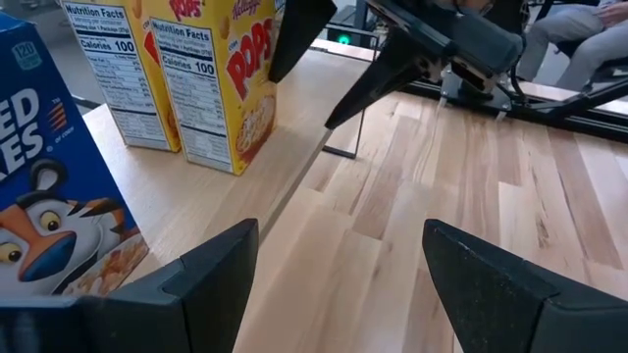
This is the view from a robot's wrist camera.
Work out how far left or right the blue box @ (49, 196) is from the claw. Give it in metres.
0.105 metres to the left
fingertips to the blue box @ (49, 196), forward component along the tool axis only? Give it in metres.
0.007 metres
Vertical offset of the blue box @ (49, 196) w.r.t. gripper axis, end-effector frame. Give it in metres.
0.011 metres up
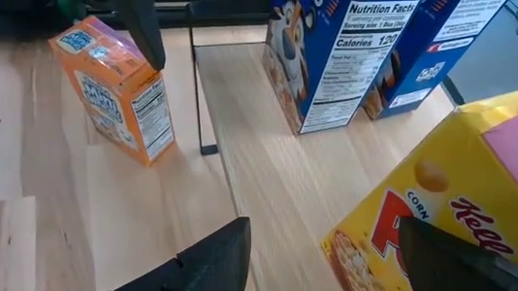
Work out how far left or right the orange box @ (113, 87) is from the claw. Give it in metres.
0.153 metres to the left
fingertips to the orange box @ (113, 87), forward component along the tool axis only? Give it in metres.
0.152 metres
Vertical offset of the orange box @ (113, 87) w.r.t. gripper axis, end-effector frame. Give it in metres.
0.034 metres up
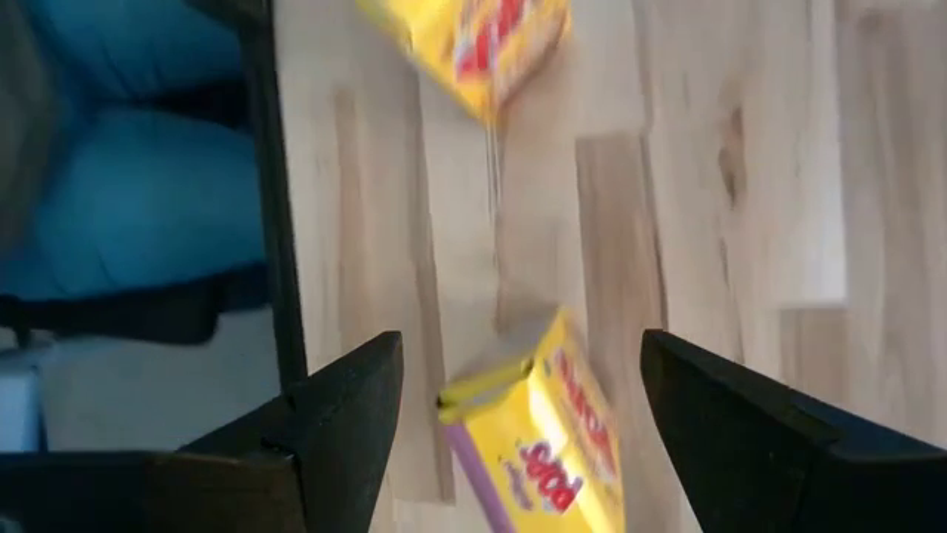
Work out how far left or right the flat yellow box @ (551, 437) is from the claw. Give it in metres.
0.012 metres to the right
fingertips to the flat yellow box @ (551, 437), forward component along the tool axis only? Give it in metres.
0.034 metres
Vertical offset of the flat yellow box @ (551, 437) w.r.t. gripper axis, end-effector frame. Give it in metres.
0.054 metres down
